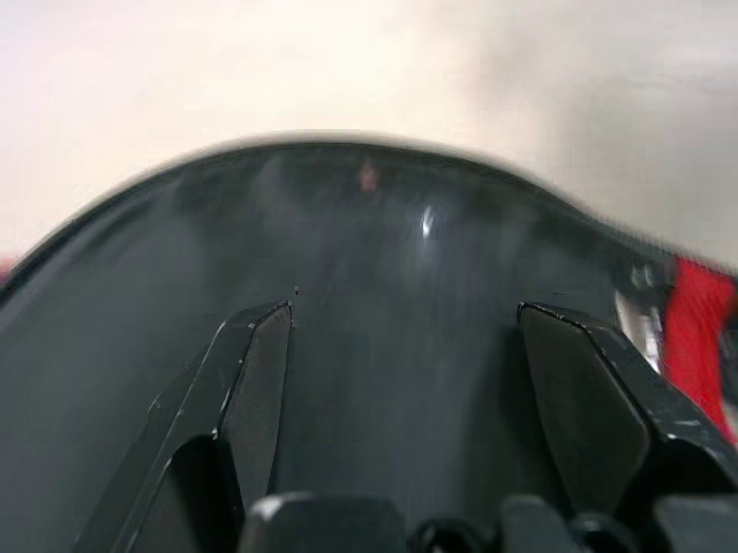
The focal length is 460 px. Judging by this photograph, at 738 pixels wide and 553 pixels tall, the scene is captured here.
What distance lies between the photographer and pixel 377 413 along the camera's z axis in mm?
97

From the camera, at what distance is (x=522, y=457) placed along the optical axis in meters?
0.089

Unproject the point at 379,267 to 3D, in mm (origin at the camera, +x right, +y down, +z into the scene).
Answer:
(3, -3, 120)

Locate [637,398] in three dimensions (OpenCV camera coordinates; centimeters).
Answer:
(3.8, 1.7, 6.3)

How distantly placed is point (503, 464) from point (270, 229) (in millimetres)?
86

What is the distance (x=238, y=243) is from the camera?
128 mm

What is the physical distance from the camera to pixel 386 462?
0.298 feet

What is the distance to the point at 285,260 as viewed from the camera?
12.4 cm

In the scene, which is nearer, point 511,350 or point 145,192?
point 511,350

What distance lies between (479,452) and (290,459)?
38mm

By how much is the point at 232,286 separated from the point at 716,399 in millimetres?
112

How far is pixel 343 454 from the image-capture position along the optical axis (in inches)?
3.63

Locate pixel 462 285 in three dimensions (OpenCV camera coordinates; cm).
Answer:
(2.4, 0.2, 11.5)

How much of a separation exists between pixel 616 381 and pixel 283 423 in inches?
2.52

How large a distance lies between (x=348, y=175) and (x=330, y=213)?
1.5cm

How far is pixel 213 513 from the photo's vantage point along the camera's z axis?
0.205 feet

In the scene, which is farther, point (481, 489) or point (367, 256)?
point (367, 256)

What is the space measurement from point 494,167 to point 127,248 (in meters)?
0.108

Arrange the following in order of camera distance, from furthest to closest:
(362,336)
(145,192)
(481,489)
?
1. (145,192)
2. (362,336)
3. (481,489)

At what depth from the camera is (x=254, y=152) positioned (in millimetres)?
146

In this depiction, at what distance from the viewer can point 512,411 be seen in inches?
3.71

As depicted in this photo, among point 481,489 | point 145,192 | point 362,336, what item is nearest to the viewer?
point 481,489

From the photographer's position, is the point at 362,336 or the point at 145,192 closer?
the point at 362,336
